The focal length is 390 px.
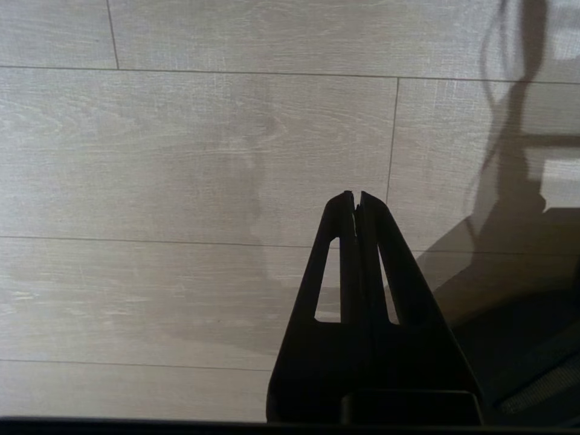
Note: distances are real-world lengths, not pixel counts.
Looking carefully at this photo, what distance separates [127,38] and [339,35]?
0.21 metres

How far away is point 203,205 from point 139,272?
0.432 feet

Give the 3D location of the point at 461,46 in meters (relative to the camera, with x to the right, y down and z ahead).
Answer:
(0.168, -0.167, 0.371)

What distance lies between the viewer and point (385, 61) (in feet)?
1.26

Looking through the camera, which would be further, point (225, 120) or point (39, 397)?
point (39, 397)

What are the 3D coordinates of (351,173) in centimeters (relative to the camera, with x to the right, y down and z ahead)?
(6.9, -4.9, 43.2)

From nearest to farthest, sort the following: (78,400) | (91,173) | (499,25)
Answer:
(499,25) < (91,173) < (78,400)

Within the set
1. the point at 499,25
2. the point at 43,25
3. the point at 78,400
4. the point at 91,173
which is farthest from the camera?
the point at 78,400

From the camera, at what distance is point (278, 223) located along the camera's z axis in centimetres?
46.3

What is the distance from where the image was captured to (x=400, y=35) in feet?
1.23

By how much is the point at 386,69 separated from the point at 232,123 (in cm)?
16.9

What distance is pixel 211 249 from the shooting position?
48.6 centimetres

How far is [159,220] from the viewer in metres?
0.48

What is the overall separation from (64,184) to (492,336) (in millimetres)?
530

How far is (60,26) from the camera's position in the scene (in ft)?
1.33

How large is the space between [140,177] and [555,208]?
0.47m

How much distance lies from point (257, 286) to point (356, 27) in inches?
12.38

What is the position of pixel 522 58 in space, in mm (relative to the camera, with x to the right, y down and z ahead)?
(229, -157, 369)

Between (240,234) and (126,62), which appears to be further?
(240,234)

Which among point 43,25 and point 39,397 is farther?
point 39,397

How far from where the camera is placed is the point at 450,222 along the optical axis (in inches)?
17.41

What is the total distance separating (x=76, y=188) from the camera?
18.64 inches

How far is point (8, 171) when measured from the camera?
1.556ft
